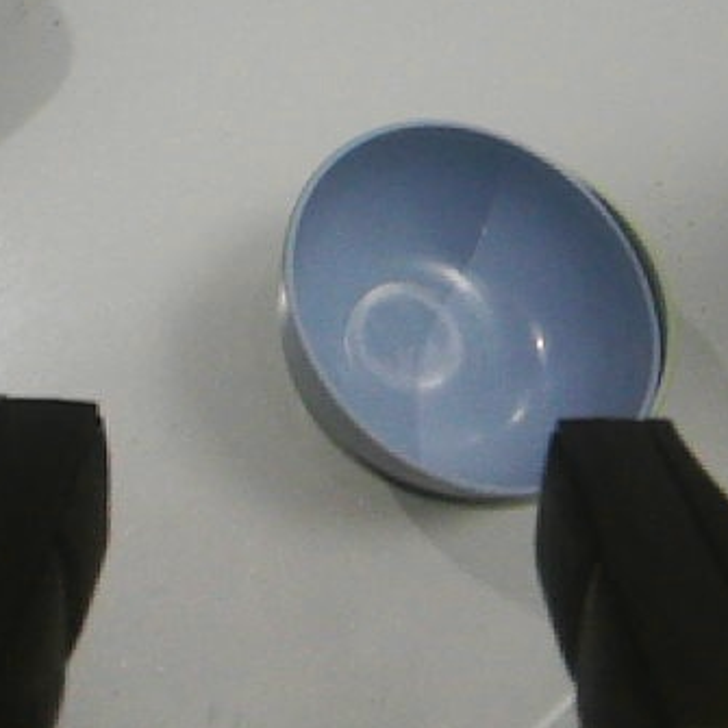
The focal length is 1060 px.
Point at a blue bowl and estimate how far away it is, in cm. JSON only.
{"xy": [474, 300], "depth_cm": 42.1}
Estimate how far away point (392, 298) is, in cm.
42.3
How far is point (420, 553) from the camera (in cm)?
39.2
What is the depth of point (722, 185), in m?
0.453
